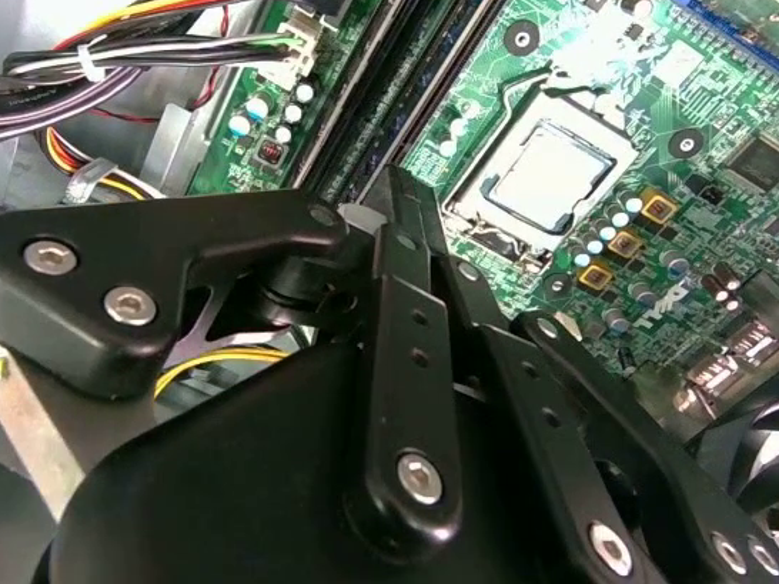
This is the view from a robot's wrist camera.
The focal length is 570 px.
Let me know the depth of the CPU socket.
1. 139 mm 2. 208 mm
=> 2.
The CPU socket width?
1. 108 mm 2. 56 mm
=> 2.
